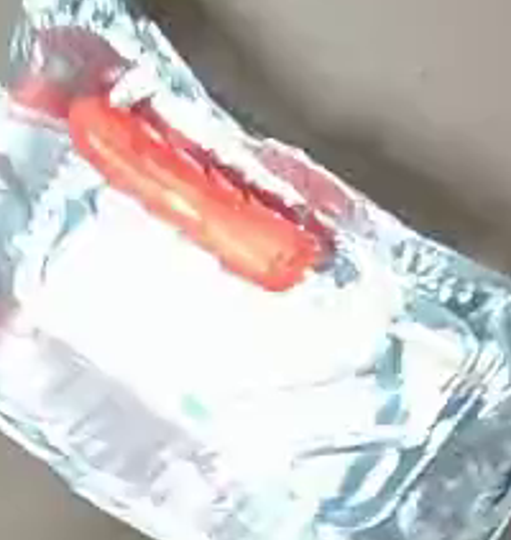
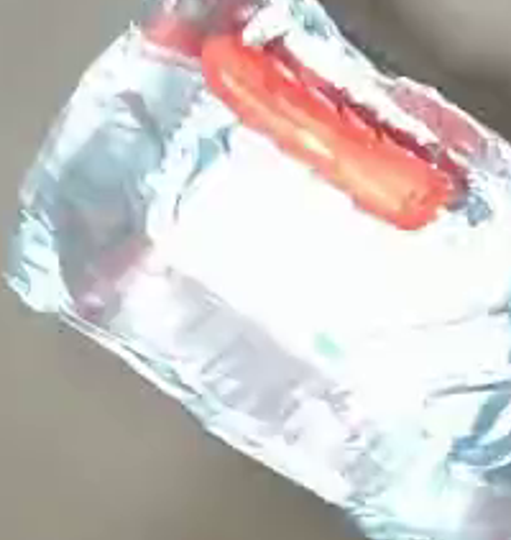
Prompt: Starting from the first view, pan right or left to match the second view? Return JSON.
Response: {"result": "left"}

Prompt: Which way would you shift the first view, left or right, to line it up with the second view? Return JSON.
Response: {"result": "right"}

